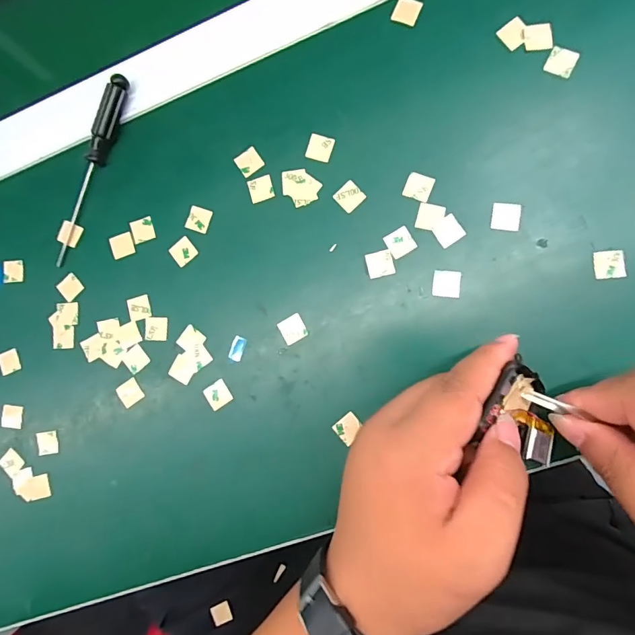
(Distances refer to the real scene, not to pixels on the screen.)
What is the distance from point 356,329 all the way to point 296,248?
2.51 inches

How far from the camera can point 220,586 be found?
0.366 meters

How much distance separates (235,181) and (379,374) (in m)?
0.155

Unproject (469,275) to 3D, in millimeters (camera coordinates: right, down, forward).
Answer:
(90, -25, 252)

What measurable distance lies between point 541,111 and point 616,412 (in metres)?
0.176

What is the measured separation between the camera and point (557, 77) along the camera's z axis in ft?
0.820

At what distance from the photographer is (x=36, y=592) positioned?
0.289m

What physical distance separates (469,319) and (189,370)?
0.178 m

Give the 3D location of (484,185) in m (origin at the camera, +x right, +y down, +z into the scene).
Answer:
(0.099, -0.079, 0.253)

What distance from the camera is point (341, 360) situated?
0.262m

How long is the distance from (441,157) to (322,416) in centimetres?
17.4

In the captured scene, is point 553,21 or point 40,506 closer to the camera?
point 553,21

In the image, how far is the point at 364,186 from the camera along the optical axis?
0.869ft

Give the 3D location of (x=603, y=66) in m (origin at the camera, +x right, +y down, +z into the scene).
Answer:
(0.164, -0.144, 0.244)

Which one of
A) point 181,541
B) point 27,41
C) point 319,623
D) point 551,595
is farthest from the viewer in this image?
point 27,41

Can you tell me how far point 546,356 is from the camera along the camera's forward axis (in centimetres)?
24.1

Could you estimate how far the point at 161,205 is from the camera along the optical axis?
286 mm

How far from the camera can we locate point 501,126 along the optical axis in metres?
0.253

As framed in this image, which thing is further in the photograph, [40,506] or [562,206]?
[40,506]

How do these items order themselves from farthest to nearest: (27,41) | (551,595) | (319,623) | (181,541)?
(27,41), (181,541), (551,595), (319,623)

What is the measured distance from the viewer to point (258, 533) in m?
0.261

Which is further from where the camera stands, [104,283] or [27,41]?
[27,41]

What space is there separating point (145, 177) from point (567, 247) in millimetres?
269
